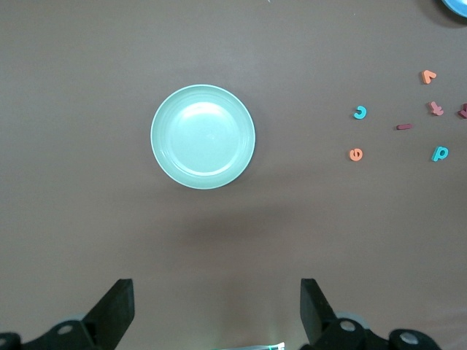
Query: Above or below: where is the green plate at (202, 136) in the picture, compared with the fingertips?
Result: above
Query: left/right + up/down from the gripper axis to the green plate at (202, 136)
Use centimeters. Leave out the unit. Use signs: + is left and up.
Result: [+5.5, +10.9]
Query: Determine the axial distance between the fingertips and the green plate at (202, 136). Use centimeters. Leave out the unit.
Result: 40.1
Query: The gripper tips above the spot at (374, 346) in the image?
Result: yes
